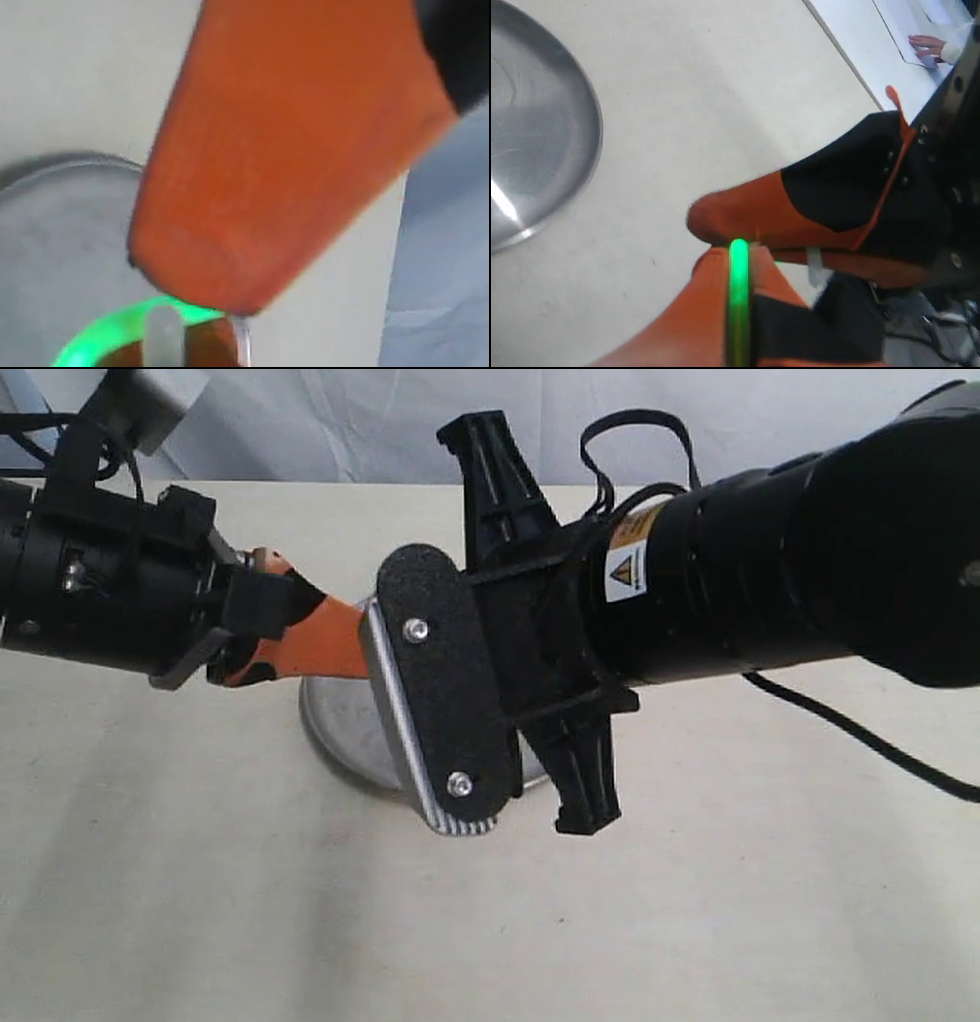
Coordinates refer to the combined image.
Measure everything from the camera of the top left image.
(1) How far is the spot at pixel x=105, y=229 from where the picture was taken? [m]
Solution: 0.386 meters
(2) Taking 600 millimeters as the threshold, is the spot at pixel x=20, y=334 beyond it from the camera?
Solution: no
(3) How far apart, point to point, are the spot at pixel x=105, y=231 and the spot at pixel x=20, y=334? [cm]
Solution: 7.1 centimeters
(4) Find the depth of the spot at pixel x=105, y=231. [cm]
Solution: 38.6 centimeters
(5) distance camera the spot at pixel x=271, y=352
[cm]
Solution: 49.9 centimeters
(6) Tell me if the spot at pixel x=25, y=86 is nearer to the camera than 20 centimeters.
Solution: no
